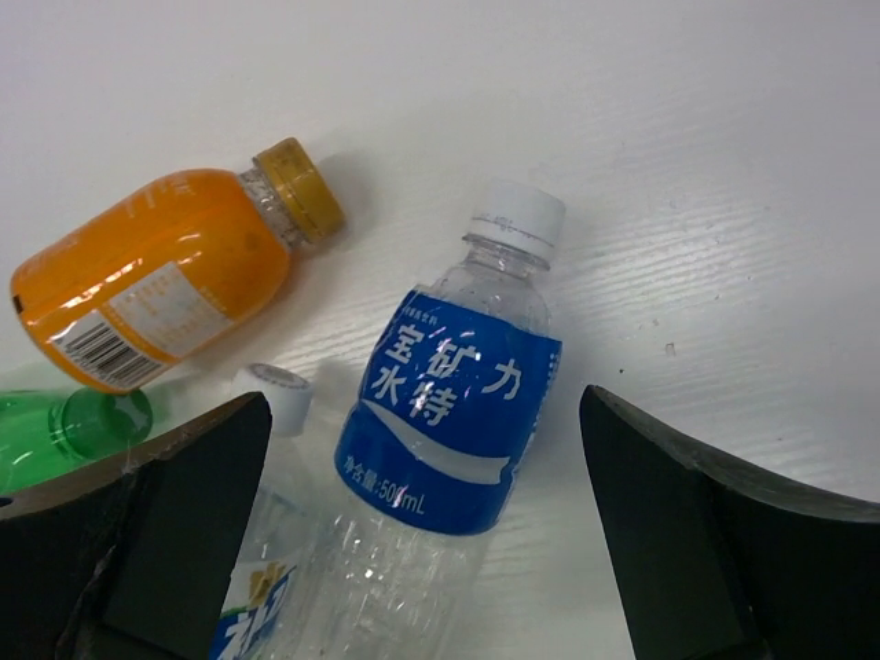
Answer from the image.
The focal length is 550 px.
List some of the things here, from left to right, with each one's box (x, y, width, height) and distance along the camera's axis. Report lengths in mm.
green bottle: [0, 388, 154, 106], 224 mm
orange bottle: [11, 139, 333, 254], 192 mm
clear plastic bottle: [209, 364, 111, 296], 200 mm
clear plastic bottle: [312, 182, 253, 478], 164 mm

